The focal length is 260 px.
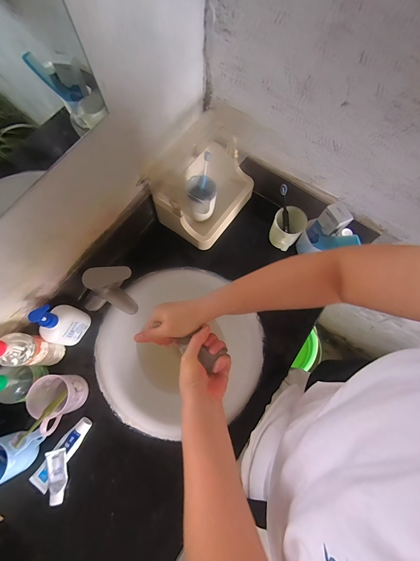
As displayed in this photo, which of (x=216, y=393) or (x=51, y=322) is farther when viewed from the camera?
(x=51, y=322)

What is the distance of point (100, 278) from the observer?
1.950ft

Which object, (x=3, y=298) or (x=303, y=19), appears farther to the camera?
(x=3, y=298)

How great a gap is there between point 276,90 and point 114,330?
2.065ft

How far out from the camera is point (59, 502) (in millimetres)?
552

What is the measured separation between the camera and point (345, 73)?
447 millimetres

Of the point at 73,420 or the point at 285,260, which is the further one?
the point at 73,420

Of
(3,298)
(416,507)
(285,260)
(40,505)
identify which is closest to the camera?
(416,507)

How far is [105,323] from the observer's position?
671 mm

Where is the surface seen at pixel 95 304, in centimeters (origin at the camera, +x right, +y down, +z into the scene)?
(-29.6, 6.2, 68.4)

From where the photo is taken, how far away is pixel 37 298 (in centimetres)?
56.8

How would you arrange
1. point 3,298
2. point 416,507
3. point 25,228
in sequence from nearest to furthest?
point 416,507 → point 25,228 → point 3,298

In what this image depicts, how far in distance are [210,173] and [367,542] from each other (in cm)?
79.8

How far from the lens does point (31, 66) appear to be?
2.402ft

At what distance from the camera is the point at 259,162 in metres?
0.717

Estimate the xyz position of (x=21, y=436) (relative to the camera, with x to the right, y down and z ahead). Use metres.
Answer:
(-0.348, 0.287, 0.488)

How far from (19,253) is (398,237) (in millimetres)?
817

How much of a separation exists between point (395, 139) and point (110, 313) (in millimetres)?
707

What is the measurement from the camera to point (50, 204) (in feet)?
1.516

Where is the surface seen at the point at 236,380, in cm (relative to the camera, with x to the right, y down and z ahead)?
(6.8, 26.0, 69.2)

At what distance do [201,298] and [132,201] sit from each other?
0.383 metres

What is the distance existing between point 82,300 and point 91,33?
53.9 centimetres

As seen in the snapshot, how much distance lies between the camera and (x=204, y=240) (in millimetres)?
722
